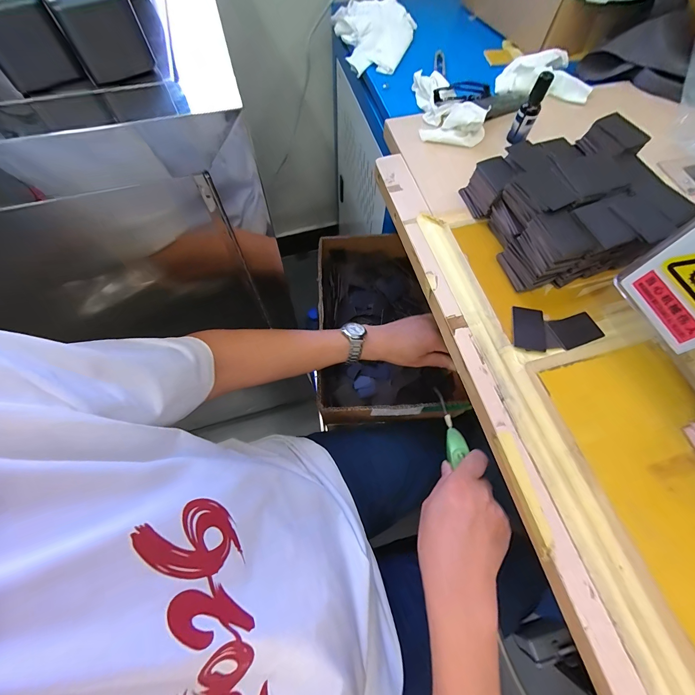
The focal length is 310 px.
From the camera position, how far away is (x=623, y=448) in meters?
0.299

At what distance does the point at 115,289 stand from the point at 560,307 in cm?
75.9

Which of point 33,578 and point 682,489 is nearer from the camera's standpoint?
point 33,578

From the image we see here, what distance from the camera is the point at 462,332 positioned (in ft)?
1.182

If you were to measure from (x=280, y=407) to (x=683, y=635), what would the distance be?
1.001 meters

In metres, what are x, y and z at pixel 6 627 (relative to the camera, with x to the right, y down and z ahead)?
(-0.142, 0.116, 0.130)

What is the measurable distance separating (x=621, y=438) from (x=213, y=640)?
0.375 meters

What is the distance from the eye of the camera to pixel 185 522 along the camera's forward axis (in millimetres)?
217

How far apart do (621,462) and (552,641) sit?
391mm

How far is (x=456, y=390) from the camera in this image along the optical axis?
592 mm

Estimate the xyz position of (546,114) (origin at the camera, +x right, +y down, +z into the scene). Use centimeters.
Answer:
(33.2, -39.0, 52.3)

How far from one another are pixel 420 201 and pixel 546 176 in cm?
14.9

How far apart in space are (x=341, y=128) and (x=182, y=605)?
1.026 metres

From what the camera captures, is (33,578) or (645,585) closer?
(33,578)

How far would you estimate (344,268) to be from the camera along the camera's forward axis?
679 mm

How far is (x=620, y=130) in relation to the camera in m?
0.378

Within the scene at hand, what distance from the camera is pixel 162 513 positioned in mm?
206

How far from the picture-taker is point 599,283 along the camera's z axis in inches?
15.17

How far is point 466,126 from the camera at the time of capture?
0.482 m

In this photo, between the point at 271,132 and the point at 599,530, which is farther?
the point at 271,132

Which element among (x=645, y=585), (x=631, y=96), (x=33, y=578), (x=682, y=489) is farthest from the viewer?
(x=631, y=96)

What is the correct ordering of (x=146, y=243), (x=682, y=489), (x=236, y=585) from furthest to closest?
(x=146, y=243), (x=682, y=489), (x=236, y=585)

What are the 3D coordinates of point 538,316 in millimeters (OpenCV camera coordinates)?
(224, -37, 367)
